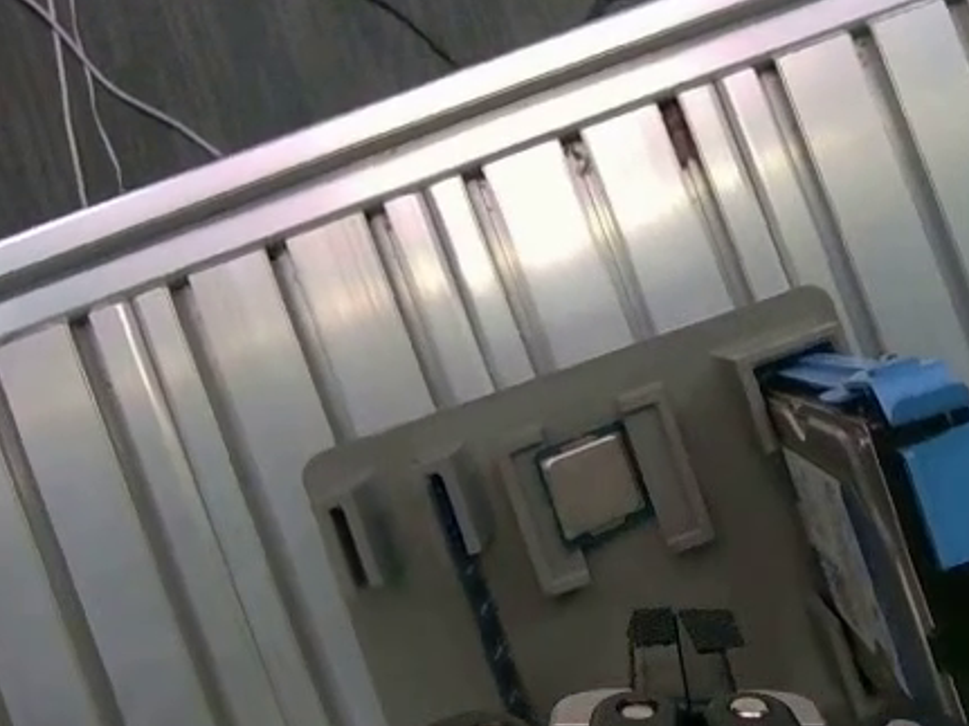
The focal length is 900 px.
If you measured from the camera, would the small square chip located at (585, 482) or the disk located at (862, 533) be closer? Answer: The disk is in front.
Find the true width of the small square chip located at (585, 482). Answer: I'd say 3.1 centimeters.
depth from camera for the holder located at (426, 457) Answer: 32.0 centimeters.
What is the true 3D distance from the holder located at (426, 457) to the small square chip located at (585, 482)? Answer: Approximately 5.8 centimeters.
